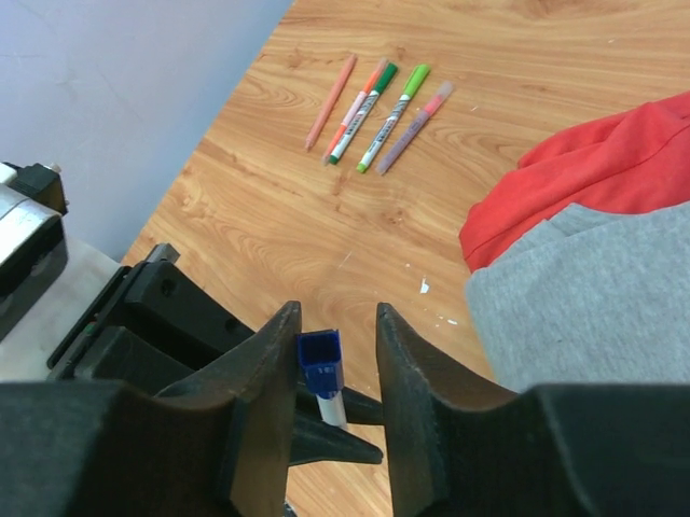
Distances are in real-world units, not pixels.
(1) Point x=198, y=358 from point x=280, y=450, distance? A rough figure will do.
Solution: Roughly 4 in in a straight line.
(2) Point x=483, y=280 from point x=367, y=61, distance? A rough figure will do.
Solution: Roughly 14 in in a straight line.
(3) Point x=143, y=288 from point x=444, y=239, distance? A rough figure will do.
Solution: Roughly 11 in in a straight line.
(4) Need the closer of point x=444, y=239 and point x=143, y=288 to the camera.
Solution: Going with point x=143, y=288.
(5) Determine whether point x=198, y=358 is positioned farther from the camera than point x=483, y=280. Write 1 for yes and 0 for no.
Solution: 0
(6) Estimate the distance between the camera and point x=147, y=142. A rough figure will do.
Solution: Roughly 27 in from the viewpoint.
